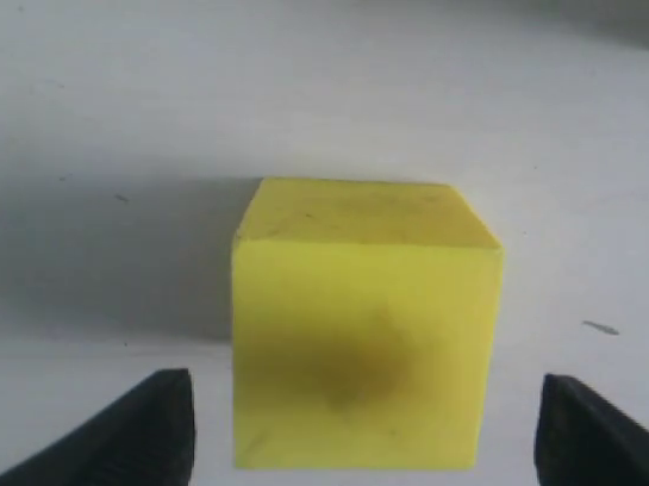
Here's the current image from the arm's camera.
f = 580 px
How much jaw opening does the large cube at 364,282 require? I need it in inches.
Around 2.3 inches
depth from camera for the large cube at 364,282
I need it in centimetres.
Around 12.6 centimetres
